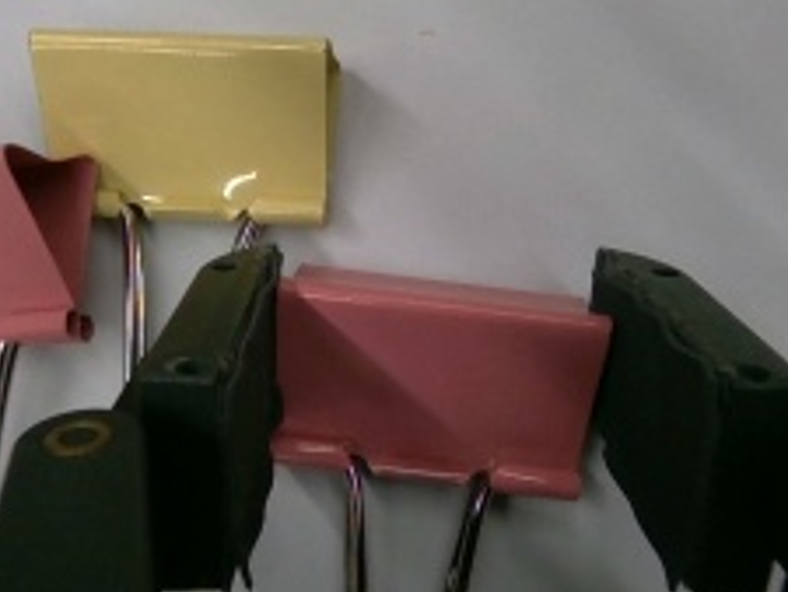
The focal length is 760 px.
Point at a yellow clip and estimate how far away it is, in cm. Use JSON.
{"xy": [183, 124], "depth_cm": 10.7}
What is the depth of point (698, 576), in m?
0.07
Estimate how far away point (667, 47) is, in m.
0.12
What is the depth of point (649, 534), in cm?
7.6
